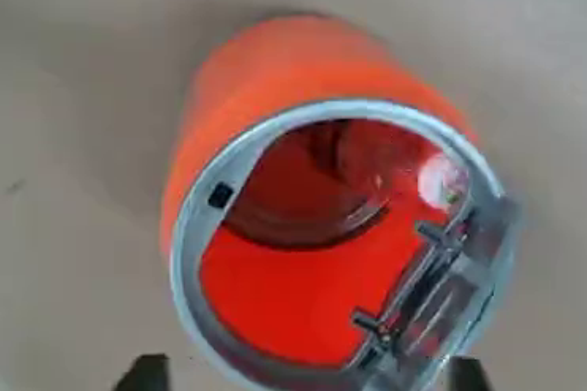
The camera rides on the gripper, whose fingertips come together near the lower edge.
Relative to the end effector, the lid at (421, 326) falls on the right.
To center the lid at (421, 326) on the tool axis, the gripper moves 4.2cm right and 3.4cm down.
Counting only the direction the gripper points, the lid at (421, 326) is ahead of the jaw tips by 12.5cm.
